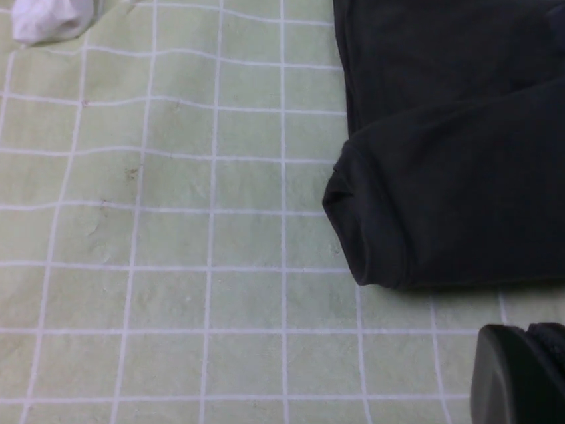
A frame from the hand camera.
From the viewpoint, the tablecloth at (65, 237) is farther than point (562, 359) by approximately 27.2 cm.
